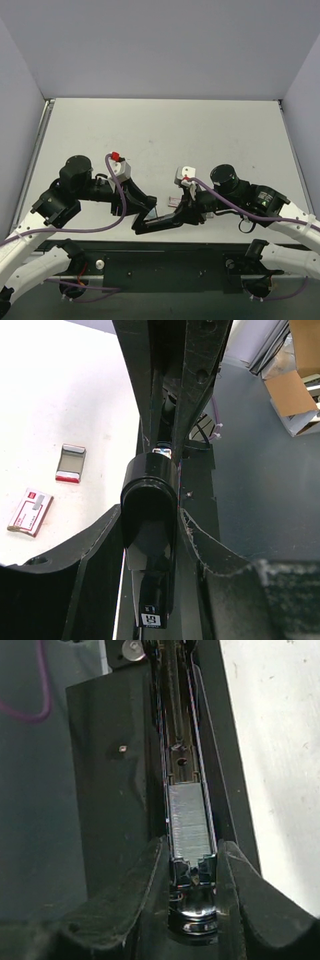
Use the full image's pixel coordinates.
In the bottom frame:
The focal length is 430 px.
Prompt: need distance the staples near x=190, y=821 to the surface at x=120, y=702
(Unit: cm) Leave out the unit.
Response: 32.6

Prompt: Depth-wise, which is further back, the surface at x=301, y=818 or the staples near x=190, y=821?
Response: surface at x=301, y=818

Prompt: the depth at the surface at x=120, y=702 (cm)? Leave out the unit.
Response: 44.3

Prompt: the surface at x=128, y=835 vs the surface at x=276, y=900, which is further away
Response: surface at x=128, y=835

